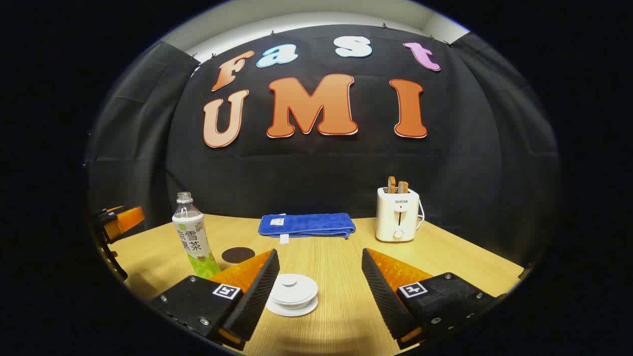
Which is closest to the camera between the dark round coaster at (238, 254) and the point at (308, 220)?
the dark round coaster at (238, 254)
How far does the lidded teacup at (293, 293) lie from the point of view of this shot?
6.8in
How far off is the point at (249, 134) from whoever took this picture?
26.8in
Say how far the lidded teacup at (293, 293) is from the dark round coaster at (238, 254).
11.2in
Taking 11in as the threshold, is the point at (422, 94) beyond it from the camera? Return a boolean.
true
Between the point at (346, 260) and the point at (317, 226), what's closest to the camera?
the point at (346, 260)
